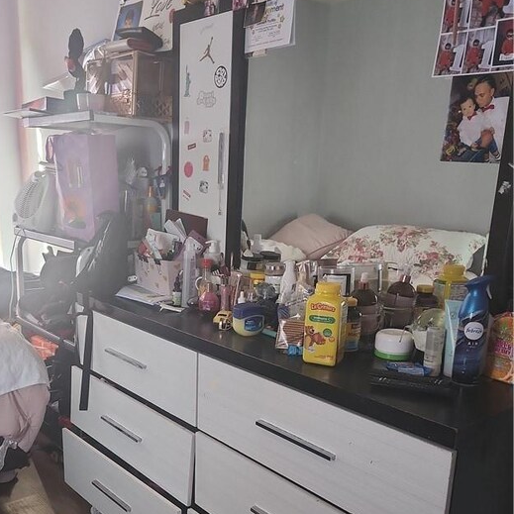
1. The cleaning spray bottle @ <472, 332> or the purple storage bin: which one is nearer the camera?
The cleaning spray bottle
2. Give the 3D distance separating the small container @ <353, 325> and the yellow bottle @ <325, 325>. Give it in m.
~0.1m
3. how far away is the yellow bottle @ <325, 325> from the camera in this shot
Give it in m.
~1.8m
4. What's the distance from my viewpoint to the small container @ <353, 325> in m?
~1.9m
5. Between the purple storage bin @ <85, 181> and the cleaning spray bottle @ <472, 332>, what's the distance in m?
~1.5m
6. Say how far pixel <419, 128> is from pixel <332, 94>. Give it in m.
~0.3m
